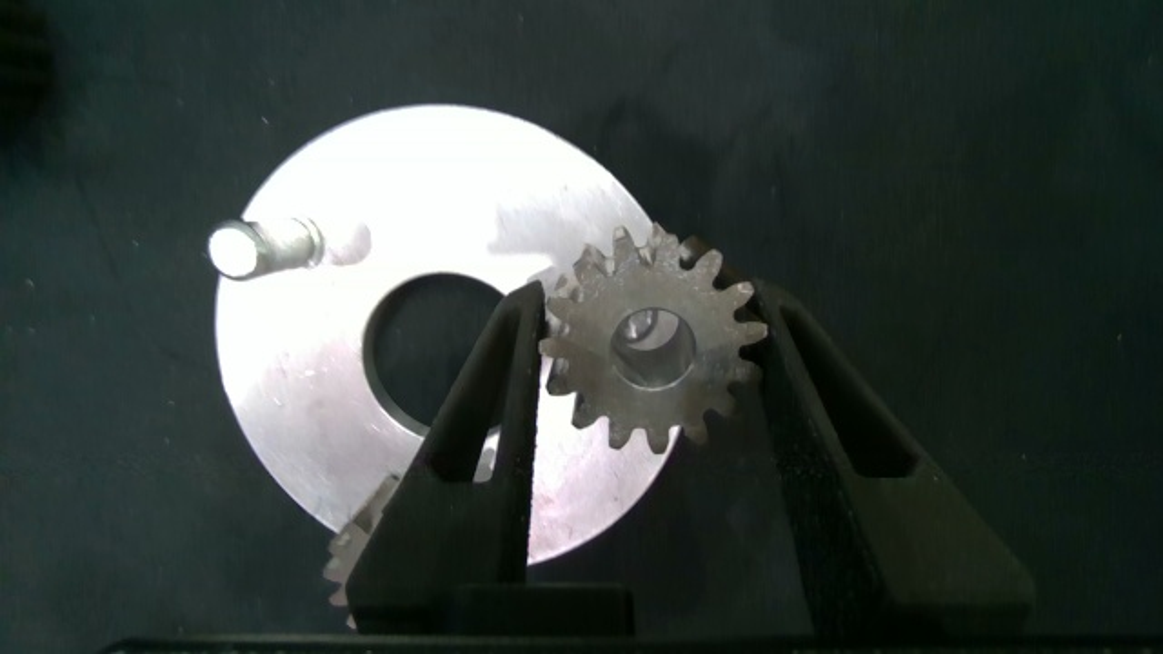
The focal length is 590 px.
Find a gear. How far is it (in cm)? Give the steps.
Position in the image: (627, 382)
Endpoints: (589, 423), (716, 251)
Size in pixels = sqrt((716 - 589)^2 + (423 - 251)^2) = 214 px
Actual size: about 3.8 cm
Depth = focal length * actual size / size in pixels = 590 * 3.8 / 214 = 10.5 cm
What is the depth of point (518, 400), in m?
0.086
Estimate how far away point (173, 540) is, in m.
0.195
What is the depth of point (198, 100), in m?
0.162
